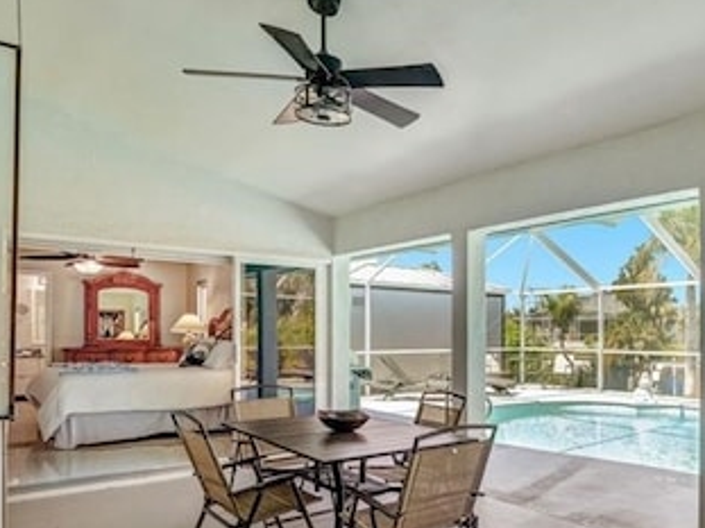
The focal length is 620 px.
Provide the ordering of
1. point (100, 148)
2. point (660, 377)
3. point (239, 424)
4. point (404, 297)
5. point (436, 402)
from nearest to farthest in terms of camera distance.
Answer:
point (239, 424) → point (436, 402) → point (100, 148) → point (660, 377) → point (404, 297)

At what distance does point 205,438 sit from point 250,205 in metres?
3.99

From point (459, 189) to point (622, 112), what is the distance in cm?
184

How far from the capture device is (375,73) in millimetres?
2832

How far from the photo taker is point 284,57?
4099 mm

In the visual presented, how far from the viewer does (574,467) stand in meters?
5.31

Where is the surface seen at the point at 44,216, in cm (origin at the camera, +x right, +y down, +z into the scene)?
(-243, -33, 590)

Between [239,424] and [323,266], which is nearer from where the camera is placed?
[239,424]

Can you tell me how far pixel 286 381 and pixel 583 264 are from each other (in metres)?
5.09

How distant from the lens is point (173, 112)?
541 cm

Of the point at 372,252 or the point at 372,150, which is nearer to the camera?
the point at 372,150

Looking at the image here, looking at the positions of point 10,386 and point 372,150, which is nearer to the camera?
point 10,386

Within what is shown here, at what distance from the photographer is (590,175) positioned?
3768 mm

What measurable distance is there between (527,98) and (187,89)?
255cm

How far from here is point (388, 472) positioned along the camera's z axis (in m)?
3.68

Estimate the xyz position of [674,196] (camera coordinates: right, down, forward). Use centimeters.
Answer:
(182, -40, 325)

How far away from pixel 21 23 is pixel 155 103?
904mm

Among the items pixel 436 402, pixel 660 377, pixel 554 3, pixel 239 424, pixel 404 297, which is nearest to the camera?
pixel 554 3

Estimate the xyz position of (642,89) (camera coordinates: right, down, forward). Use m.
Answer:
(1.52, -0.92, 3.10)

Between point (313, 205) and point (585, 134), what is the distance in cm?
357

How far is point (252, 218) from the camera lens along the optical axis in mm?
6720

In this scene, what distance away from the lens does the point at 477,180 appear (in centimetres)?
483

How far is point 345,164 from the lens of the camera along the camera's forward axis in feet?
18.2
